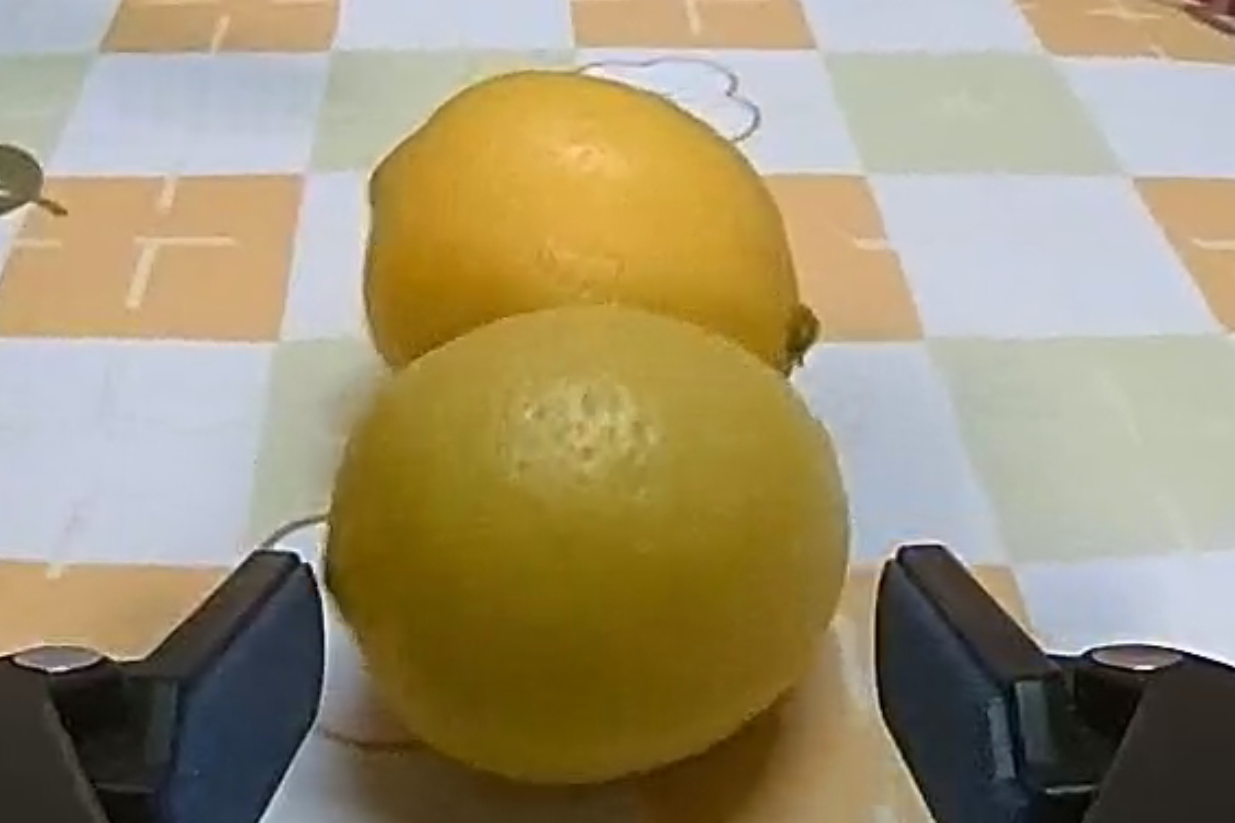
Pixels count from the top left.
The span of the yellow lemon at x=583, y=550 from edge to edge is 2.3 inches.
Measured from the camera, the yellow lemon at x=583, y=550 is 6.6 inches away.
